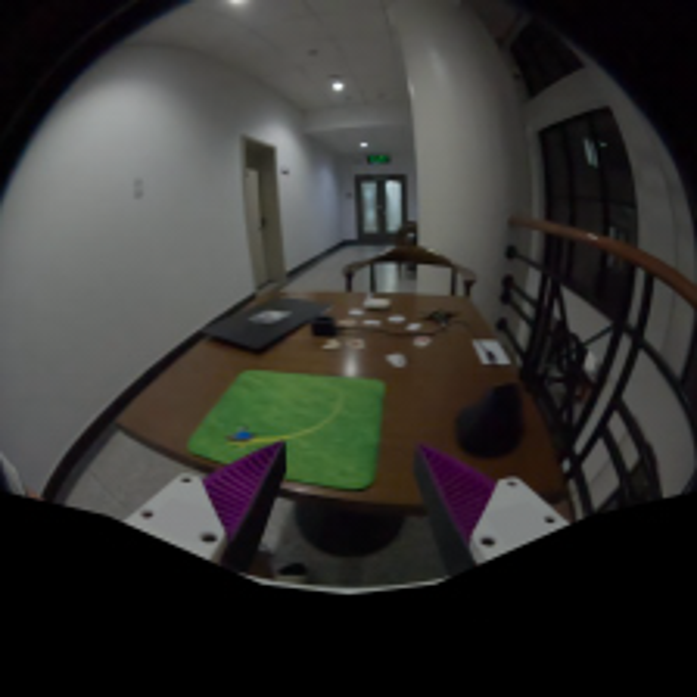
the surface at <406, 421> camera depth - 363 millimeters
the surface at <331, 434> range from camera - 347 millimeters
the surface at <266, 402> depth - 408 millimeters
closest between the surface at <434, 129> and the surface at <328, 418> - the surface at <328, 418>
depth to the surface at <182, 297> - 2016 millimeters
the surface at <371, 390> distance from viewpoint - 427 millimeters
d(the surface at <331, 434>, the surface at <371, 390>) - 110 millimeters
